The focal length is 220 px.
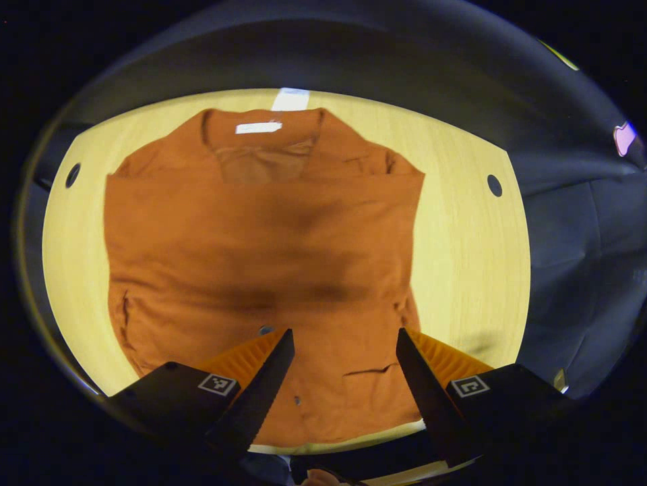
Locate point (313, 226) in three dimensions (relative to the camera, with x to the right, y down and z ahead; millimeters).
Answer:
(-11, -21, 239)

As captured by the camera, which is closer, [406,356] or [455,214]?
[406,356]

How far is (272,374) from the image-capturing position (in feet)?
0.32

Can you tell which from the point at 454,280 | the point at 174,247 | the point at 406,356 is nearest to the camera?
the point at 406,356

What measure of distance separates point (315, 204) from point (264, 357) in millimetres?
185

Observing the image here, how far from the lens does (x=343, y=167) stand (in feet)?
0.81

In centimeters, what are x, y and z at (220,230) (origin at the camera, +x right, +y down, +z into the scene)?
(-11.4, -1.6, 21.8)

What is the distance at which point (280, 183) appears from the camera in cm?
23.5

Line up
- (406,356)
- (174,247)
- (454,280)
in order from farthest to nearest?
(454,280) → (174,247) → (406,356)

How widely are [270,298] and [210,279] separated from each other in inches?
2.83

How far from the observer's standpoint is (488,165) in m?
0.32

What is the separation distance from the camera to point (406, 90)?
0.767 ft

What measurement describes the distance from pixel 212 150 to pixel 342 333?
29.9cm

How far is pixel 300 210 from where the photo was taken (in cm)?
23.7

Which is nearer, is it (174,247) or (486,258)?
(174,247)

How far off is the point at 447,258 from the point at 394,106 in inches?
11.64

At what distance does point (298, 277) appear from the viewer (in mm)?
232

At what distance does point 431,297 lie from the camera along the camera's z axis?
264 millimetres

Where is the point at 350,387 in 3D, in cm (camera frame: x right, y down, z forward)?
(2.8, 22.1, 22.8)

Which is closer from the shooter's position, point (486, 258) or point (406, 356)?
point (406, 356)

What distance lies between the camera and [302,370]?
8.63 inches

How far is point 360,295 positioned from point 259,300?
116mm

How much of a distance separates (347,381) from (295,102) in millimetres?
441
